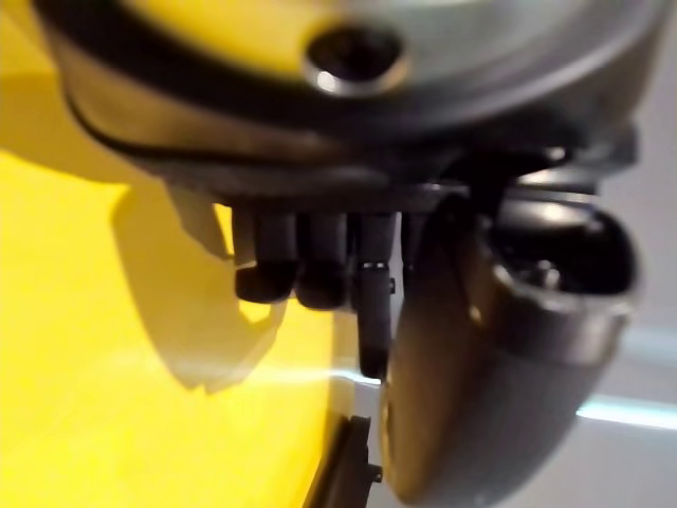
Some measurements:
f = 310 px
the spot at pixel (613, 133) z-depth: 2.1in
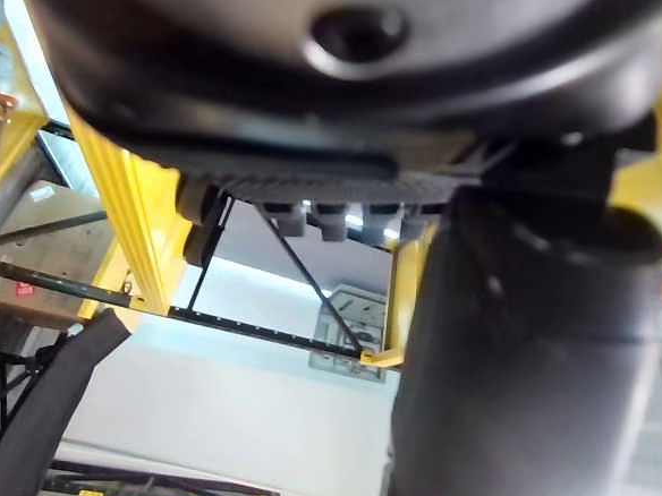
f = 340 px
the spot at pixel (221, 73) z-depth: 1.9in
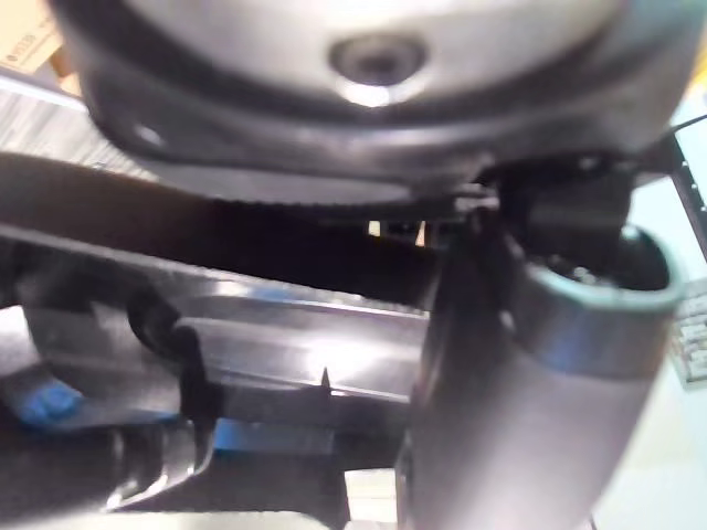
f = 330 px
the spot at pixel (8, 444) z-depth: 3.5in
